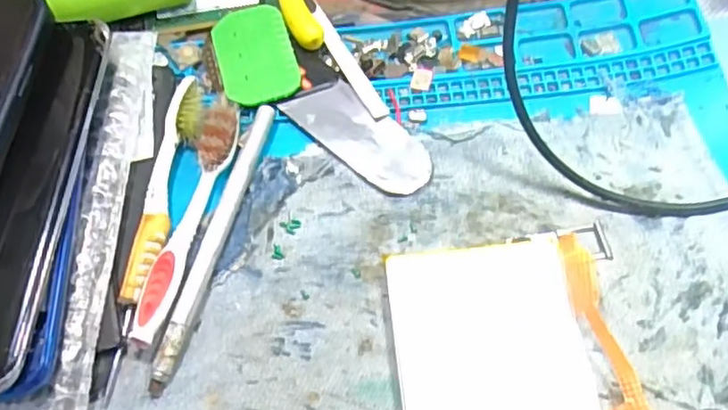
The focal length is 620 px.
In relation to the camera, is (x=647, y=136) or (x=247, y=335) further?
(x=647, y=136)

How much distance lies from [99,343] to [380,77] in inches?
6.42

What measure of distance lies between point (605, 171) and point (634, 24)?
0.258 ft

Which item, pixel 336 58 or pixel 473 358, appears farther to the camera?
pixel 336 58

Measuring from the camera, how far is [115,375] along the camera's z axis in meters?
0.226

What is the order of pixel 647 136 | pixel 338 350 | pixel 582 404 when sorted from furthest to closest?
pixel 647 136, pixel 338 350, pixel 582 404

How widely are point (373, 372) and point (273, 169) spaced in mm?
95

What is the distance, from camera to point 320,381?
22.3cm

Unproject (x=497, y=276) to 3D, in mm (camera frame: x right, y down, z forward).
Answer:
(51, 27, 237)

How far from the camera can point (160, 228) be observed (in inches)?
9.60

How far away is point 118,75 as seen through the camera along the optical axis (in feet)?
0.902

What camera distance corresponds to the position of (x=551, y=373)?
21.5 centimetres

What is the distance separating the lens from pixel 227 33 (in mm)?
297

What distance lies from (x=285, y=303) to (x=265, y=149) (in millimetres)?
70

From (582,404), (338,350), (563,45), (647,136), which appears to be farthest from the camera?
(563,45)

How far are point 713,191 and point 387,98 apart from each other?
13.8 cm

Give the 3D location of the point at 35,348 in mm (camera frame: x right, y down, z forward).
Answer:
(-109, 47, 205)

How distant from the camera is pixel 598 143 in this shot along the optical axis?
263 mm

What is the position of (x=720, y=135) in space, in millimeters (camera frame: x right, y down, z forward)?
(148, -29, 258)

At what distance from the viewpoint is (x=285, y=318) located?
0.236m

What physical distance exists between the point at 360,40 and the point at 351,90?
3.3 centimetres

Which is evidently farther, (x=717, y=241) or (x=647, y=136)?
(x=647, y=136)

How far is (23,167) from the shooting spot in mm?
240
